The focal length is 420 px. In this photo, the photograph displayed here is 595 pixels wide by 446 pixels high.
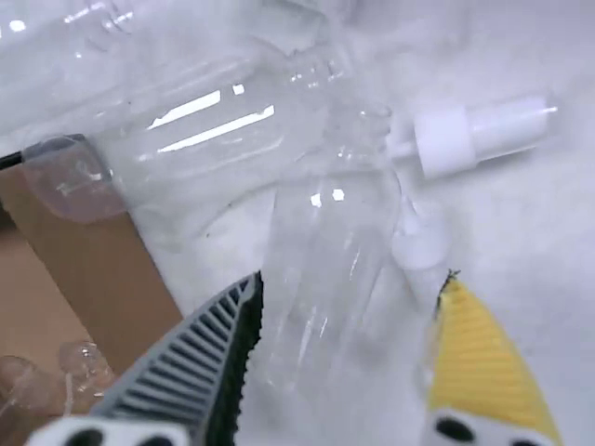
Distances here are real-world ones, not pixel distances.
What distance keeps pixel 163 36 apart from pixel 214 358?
0.425 ft

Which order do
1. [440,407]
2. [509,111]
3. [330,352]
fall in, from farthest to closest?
[330,352]
[509,111]
[440,407]

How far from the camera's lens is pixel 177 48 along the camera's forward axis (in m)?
0.17

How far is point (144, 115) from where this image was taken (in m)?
0.18

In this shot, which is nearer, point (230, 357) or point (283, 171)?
point (230, 357)

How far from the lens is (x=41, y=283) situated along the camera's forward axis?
0.23 m

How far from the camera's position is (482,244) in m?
0.17

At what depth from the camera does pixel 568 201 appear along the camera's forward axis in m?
0.16

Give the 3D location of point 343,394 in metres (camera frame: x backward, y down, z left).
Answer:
(-0.218, 0.087, -0.023)

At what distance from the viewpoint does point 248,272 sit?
0.658 feet

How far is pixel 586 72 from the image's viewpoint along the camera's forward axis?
0.460 ft

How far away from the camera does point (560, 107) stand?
0.479 ft

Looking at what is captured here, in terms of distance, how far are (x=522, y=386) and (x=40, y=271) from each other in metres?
0.23

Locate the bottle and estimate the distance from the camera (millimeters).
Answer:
[324,215], 181 millimeters

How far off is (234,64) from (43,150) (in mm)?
81

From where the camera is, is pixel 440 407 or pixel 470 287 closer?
pixel 440 407

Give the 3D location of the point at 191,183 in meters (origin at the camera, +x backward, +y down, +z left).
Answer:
(-0.188, -0.019, 0.048)

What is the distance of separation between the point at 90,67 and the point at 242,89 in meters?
0.07
